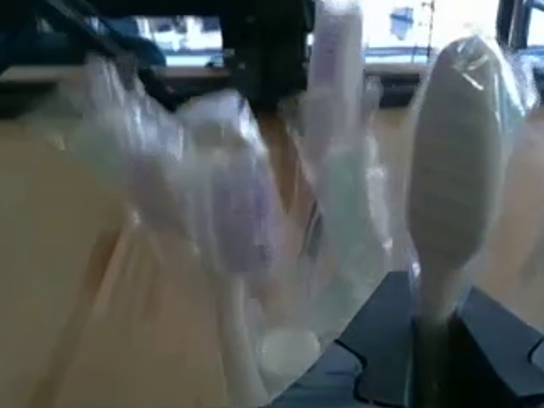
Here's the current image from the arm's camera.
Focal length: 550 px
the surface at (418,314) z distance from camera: 8 cm
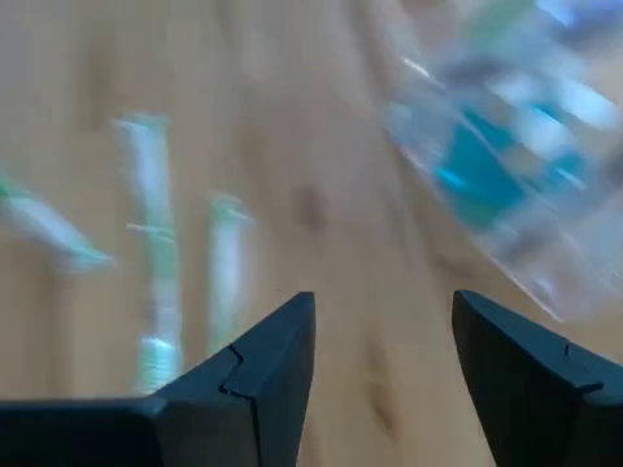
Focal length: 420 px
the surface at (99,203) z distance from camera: 28 cm
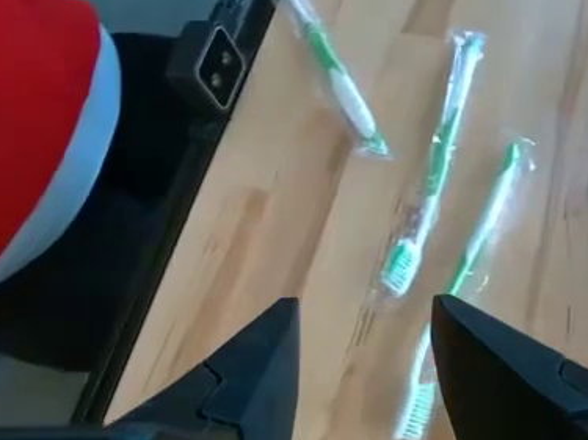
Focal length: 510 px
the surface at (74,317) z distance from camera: 61 cm
